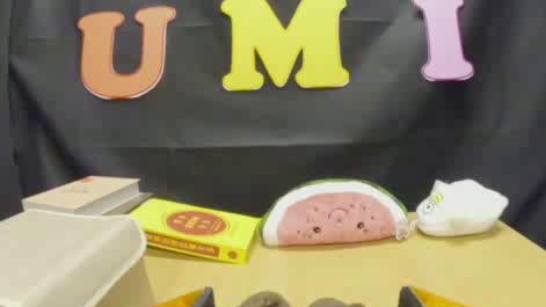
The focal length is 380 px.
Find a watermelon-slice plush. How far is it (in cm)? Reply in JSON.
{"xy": [329, 210], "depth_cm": 72.6}
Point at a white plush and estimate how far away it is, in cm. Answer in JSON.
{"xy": [463, 207], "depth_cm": 70.8}
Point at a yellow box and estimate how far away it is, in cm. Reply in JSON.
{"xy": [190, 231], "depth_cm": 68.2}
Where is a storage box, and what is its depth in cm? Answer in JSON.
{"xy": [30, 283], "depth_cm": 23.2}
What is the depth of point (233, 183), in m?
1.04
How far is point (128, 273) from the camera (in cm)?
38.5
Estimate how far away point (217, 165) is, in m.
1.04
